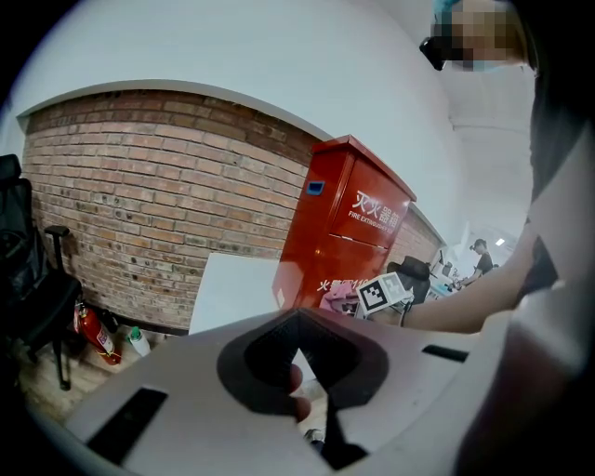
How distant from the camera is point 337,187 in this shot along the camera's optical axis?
0.291 meters

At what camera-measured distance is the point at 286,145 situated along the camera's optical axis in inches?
23.60

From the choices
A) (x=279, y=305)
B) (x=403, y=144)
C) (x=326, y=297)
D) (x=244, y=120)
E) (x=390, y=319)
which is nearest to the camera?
(x=390, y=319)

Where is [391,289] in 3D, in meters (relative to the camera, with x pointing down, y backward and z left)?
(0.105, -0.250, -0.198)

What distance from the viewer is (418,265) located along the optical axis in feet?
3.512

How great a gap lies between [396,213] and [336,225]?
245 millimetres

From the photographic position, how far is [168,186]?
1.541 ft

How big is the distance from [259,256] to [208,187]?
1.412 ft

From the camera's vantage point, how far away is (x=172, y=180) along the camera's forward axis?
0.469 metres

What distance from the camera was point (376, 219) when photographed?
36.6cm

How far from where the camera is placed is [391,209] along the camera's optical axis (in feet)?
1.232

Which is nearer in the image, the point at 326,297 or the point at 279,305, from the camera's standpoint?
the point at 326,297

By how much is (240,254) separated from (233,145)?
1.727 feet

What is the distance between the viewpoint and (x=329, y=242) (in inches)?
12.97

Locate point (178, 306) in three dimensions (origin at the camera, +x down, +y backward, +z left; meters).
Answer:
(0.418, -0.671, 0.732)

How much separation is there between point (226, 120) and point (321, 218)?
60.3cm

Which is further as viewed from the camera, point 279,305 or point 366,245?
point 279,305

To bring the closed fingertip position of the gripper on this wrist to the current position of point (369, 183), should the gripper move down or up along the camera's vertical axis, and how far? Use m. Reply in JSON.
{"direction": "up", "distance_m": 0.191}

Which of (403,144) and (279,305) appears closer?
(279,305)

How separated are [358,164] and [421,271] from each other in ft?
4.474

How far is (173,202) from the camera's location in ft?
1.643

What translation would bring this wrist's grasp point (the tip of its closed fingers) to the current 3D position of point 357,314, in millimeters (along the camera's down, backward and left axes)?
(121, -177, -133)

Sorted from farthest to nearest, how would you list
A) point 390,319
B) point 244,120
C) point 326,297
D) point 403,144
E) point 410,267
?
point 410,267 → point 403,144 → point 244,120 → point 326,297 → point 390,319

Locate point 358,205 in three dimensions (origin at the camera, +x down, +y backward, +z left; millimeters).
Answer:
(-81, -323, -152)

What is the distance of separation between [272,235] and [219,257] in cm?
29.1

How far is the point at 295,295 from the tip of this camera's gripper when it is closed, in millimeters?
271

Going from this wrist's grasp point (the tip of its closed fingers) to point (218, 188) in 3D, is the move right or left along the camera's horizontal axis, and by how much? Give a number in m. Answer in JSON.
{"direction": "left", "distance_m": 0.353}
